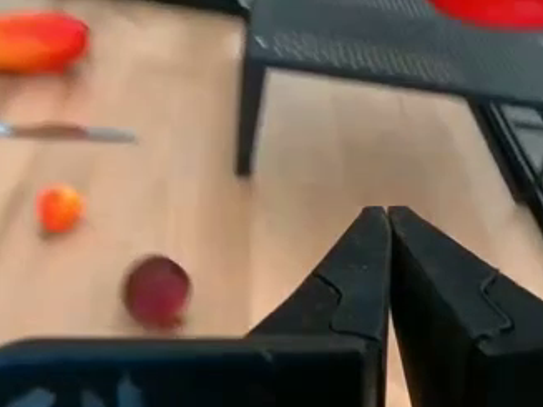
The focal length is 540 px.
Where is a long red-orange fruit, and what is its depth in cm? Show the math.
Location: (17, 42)
Endpoints: (23, 12), (23, 72)
Span in pixels = 72 - 12 = 60 px
True span ≈ 6.0 cm
Depth = focal length * true span / span in pixels = 540 * 6.0 / 60 = 54.0 cm
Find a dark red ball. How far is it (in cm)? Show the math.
Location: (156, 288)
Endpoints: (151, 325), (162, 256)
Span in pixels = sqrt((162 - 151)^2 + (325 - 256)^2) = 70 px
True span ≈ 4.5 cm
Depth = focal length * true span / span in pixels = 540 * 4.5 / 70 = 34.7 cm
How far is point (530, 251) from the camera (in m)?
0.531
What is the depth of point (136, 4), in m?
0.702
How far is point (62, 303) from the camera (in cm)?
37.4
